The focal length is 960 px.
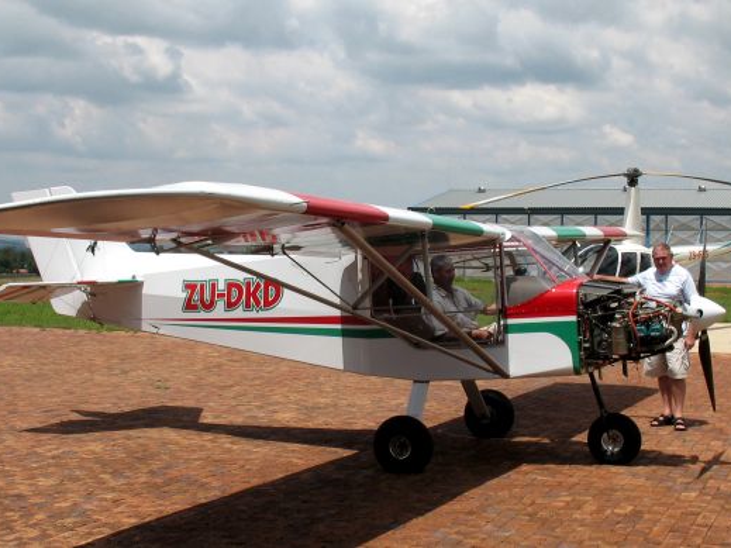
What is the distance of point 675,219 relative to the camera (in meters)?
58.9

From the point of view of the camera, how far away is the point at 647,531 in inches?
265

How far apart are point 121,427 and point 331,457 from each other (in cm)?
293

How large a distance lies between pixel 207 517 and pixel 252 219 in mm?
2306

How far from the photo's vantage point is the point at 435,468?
8931 millimetres

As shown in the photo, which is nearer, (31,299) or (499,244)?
(499,244)

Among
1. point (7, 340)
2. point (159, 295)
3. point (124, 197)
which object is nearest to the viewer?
point (124, 197)

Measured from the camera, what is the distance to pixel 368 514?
7.30 meters

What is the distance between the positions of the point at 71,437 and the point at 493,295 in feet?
16.1

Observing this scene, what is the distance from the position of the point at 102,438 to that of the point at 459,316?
13.7 ft

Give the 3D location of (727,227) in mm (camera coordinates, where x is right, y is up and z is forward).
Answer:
(21928, 2817, 58485)

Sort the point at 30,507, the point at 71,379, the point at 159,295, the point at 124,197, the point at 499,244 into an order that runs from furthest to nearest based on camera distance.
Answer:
the point at 71,379 → the point at 159,295 → the point at 499,244 → the point at 30,507 → the point at 124,197

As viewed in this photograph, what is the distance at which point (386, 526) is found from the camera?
6974 mm

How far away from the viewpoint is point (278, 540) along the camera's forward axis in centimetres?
668

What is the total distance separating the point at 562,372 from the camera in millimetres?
8668

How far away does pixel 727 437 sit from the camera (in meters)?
10.2

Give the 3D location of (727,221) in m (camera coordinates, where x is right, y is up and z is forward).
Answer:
(22.02, 3.17, 58.74)

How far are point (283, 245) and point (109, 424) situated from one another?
3965 mm

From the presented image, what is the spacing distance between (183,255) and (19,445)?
2.88 metres

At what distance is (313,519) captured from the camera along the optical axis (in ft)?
23.7

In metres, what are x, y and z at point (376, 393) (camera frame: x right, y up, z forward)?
(0.16, -1.71, 13.63)

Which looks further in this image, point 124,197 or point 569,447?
point 569,447
